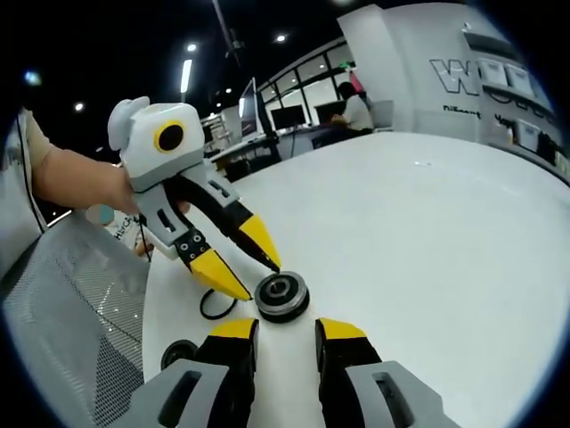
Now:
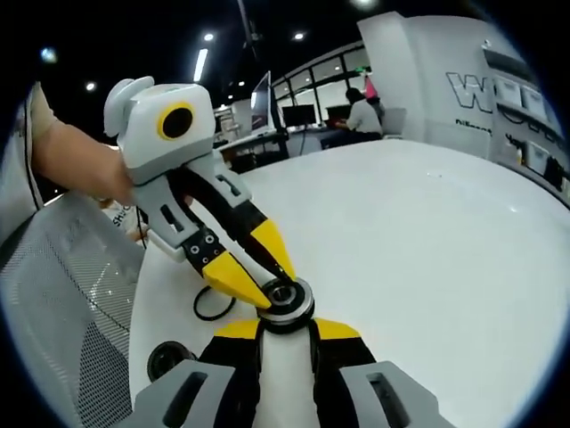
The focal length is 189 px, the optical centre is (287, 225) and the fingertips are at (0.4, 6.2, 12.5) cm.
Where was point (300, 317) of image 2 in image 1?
[294, 307]
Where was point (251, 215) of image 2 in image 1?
[239, 213]
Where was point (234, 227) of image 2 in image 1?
[226, 225]
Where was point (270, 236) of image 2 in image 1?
[257, 230]
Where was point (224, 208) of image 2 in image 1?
[217, 209]
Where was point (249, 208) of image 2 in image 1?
[237, 207]
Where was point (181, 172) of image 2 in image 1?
[176, 180]
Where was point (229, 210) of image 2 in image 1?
[220, 210]
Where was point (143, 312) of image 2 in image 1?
[154, 315]
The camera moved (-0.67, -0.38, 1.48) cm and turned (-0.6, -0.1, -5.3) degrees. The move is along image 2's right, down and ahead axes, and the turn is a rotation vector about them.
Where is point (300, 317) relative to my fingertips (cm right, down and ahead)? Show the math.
Match in image 1: (294, 307)
Lens distortion: too large to triangulate
Estimated depth ≈ 11.4 cm
Right of the camera ≈ 0.8 cm
Down from the camera ≈ 6.0 cm
Offset = (right, down, depth) - fingertips = (0.8, 6.0, 11.4) - (0.4, 6.2, 12.5) = (0.4, -0.2, -1.1) cm
Between the fingers? yes
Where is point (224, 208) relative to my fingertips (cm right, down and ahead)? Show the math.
Match in image 1: (217, 209)
Lens distortion: small
Without the rotation = (217, 209) rotated by (0.6, 0.1, 5.3) degrees = (219, 201)
Disparity in y = 201 - 208 = -7 px, too small to triangulate
Estimated depth ≈ 13.7 cm
Right of the camera = (x - centre x) * depth / focal length = (224 - 287) * 13.7 / 189 = -4.6 cm
Down from the camera = (y - centre y) * depth / focal length = (208 - 225) * 13.7 / 189 = -1.2 cm
Offset = (right, down, depth) - fingertips = (-4.6, -1.2, 13.7) - (0.4, 6.2, 12.5) = (-5.0, -7.4, 1.2) cm
Between the fingers? no
